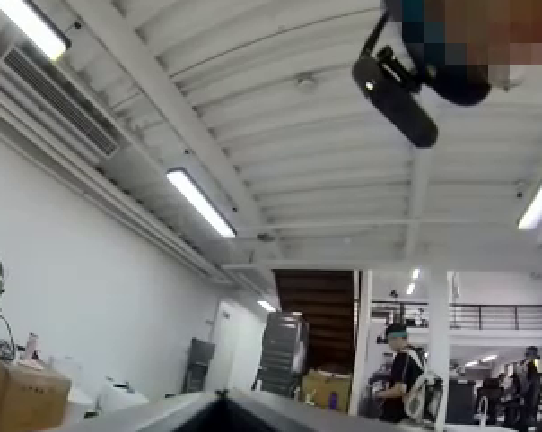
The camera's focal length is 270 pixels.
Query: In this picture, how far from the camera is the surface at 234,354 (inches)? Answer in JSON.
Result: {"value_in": 195.9}
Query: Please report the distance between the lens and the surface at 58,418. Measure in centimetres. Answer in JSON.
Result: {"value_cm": 129.9}
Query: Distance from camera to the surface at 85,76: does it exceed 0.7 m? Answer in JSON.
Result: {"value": true}
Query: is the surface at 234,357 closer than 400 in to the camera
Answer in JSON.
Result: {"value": true}
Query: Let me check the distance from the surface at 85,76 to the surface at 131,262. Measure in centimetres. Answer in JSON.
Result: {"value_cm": 227.0}
